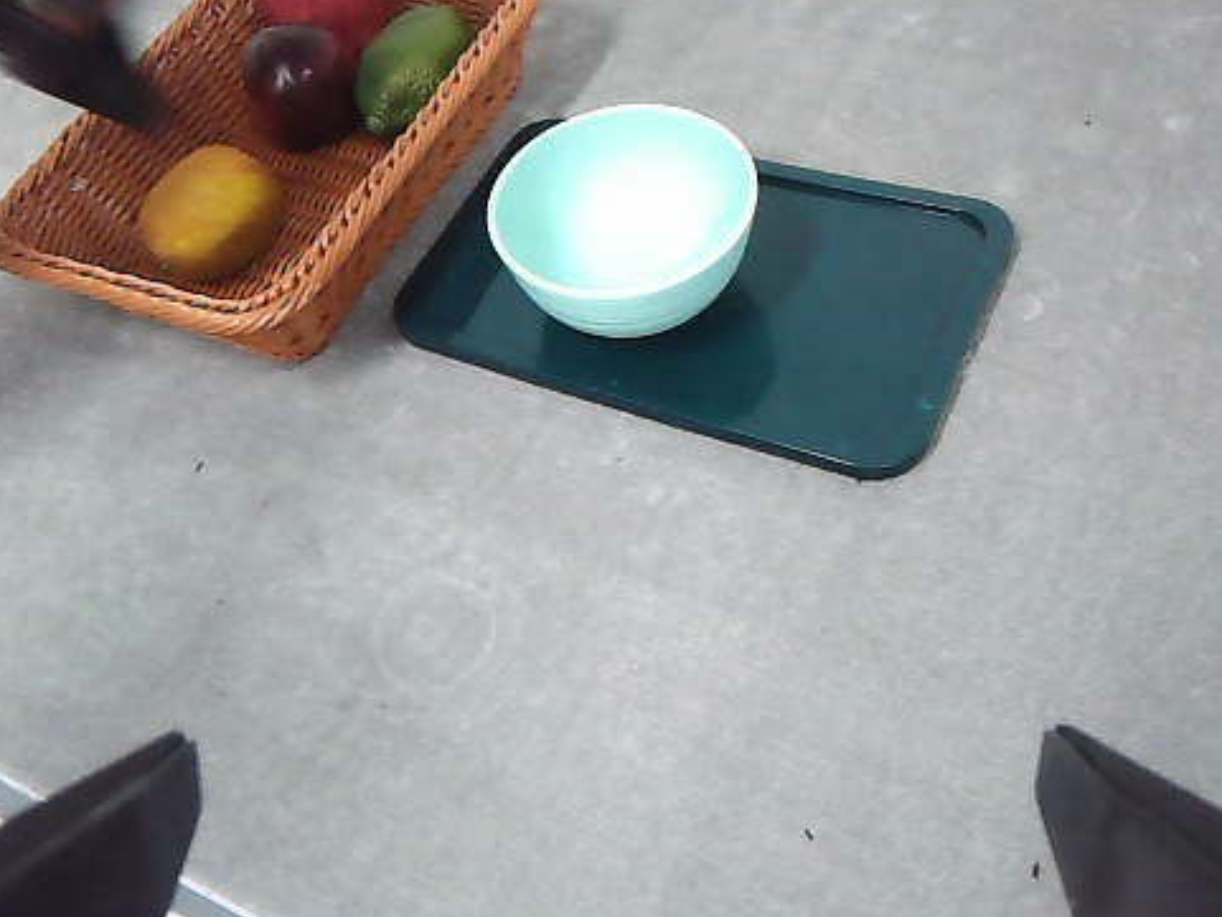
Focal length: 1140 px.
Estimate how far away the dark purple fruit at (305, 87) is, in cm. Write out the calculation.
Actual size ≈ 5.3 cm
Endpoints: (247, 87), (351, 87)
Size in the image = 351 - 247 = 104 px
Depth = focal length × actual size / size in the image = 1140 × 5.3 / 104 = 58.1 cm
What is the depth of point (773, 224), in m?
0.559
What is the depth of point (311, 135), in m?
0.616
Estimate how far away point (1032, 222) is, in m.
0.536
